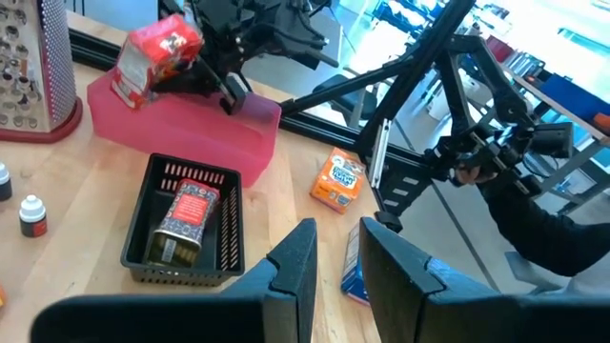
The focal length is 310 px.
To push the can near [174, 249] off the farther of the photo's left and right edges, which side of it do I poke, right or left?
left
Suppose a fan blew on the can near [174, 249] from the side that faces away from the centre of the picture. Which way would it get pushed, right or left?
right
